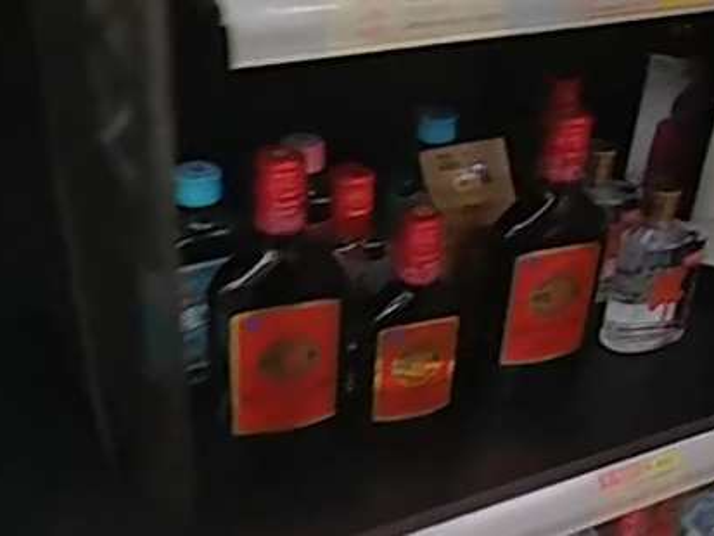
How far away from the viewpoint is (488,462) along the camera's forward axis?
64.4 centimetres

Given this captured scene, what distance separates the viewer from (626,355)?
0.734 metres

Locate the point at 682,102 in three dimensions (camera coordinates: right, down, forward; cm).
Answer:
(26.4, -13.4, 79.8)

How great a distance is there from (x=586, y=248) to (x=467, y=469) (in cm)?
16.4

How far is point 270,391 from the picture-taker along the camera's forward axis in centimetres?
55.2

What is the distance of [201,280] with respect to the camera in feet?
1.996

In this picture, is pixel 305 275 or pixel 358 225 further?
pixel 358 225

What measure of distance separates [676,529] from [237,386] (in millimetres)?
472

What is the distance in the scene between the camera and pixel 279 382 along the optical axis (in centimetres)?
55.1

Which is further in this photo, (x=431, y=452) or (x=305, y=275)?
(x=431, y=452)

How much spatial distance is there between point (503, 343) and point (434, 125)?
6.59 inches

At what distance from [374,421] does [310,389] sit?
0.070m

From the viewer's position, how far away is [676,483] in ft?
2.034

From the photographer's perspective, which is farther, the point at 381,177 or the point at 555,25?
the point at 381,177

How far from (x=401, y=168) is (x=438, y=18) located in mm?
309

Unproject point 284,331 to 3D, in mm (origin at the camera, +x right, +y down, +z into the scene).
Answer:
(-40, 35, 539)

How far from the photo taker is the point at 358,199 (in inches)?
23.57

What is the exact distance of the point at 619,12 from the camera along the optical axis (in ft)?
1.368

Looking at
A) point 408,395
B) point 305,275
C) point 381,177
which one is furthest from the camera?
point 381,177

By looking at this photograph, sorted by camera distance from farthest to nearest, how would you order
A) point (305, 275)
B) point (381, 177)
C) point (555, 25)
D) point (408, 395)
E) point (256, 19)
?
point (381, 177), point (408, 395), point (305, 275), point (555, 25), point (256, 19)

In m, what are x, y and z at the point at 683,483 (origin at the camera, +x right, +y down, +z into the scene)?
(0.207, 0.136, 0.620)

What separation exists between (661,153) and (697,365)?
0.172 m

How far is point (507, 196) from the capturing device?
2.233 feet
